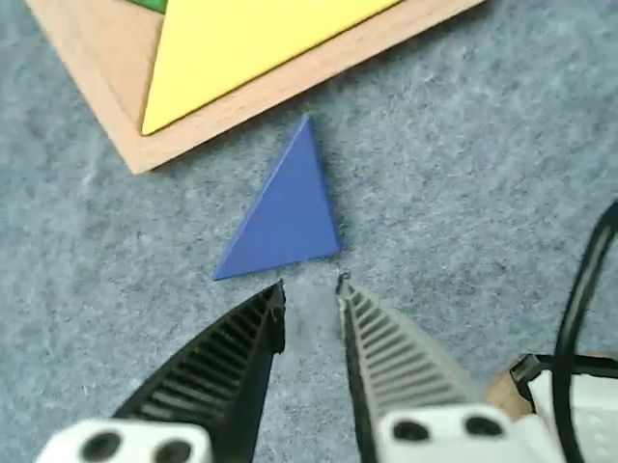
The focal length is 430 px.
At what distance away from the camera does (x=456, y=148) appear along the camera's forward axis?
0.140 meters

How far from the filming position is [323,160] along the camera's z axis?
0.145 metres

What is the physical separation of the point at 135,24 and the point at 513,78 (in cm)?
11.1

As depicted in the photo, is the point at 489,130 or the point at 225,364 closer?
the point at 225,364

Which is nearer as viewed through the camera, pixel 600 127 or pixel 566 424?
pixel 600 127

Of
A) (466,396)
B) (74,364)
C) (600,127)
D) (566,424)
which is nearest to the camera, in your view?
(466,396)

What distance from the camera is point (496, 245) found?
0.152 m

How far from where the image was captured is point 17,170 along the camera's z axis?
15.1 cm

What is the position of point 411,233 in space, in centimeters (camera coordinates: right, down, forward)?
(3.6, 0.1, 15.2)

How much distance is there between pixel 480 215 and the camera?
14.9 cm

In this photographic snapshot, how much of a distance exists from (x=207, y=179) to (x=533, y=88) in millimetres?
107

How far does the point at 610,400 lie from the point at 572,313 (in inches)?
1.42

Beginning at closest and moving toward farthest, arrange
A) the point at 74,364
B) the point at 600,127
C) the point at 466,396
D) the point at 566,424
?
the point at 466,396, the point at 600,127, the point at 566,424, the point at 74,364

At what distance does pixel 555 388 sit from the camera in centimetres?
16.3

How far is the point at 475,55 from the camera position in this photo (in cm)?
12.9

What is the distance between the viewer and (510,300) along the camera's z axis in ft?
0.526

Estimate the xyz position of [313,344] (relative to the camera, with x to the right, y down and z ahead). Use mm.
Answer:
(2, 45, 173)

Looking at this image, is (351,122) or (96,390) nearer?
(351,122)

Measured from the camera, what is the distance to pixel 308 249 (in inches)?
5.79

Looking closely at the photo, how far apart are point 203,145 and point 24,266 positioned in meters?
0.086

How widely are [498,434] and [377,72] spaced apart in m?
0.103

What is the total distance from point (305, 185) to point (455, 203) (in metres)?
0.051

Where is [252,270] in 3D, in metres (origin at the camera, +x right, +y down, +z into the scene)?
(-0.020, 0.013, 0.152)
